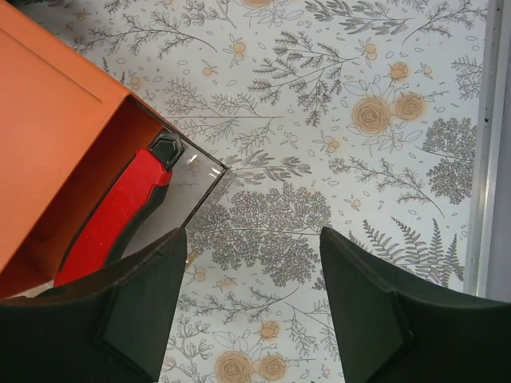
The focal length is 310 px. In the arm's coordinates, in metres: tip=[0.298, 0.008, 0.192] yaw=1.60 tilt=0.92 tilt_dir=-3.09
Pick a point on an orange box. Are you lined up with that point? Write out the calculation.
Orange box: pixel (73, 125)
Spot straight below the gripper: (260, 221)
Gap right in the image ≈ -0.108 m
Gap up in the image ≈ 0.062 m
Image right, in the arm's axes = (cos(yaw), sin(yaw)) = (cos(1.60), sin(1.60)) = (-0.029, 1.000)
Image up, in the arm's axes = (-sin(yaw), cos(yaw)) = (-1.000, -0.029)
Move = gap right × image right + gap up × image up = -0.108 × (-0.029, 1.000) + 0.062 × (-1.000, -0.029) = (-0.059, -0.110) m
New position = tip + move = (0.298, 0.008) + (-0.059, -0.110) = (0.239, -0.102) m
Distance to move = √((-0.059)² + (-0.110)²) = 0.125 m
Lined up (within 0.02 m)? 0.125 ≥ 0.02, so no
